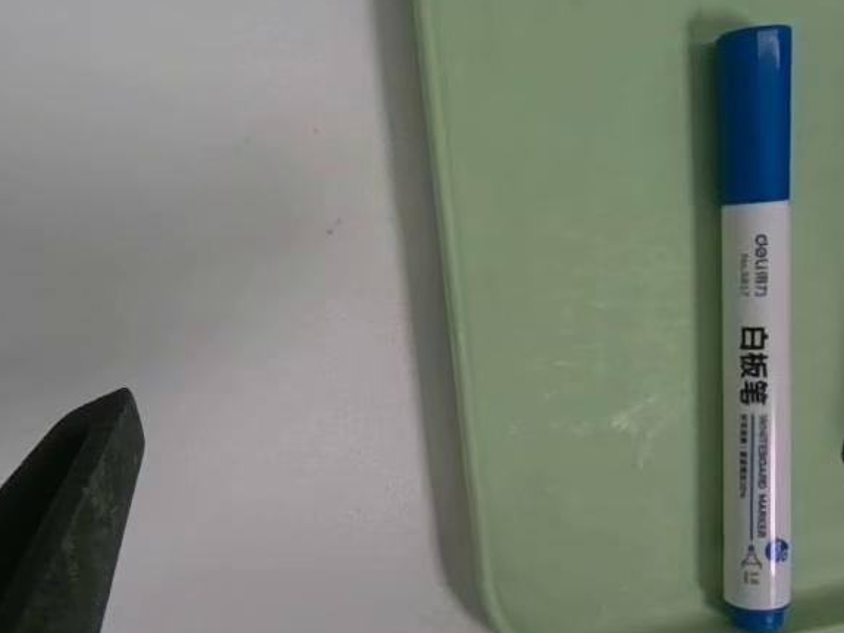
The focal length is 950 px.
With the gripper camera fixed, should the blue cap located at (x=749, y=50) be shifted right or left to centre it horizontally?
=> Left.
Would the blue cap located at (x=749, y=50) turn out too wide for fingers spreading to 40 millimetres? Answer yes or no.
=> No.
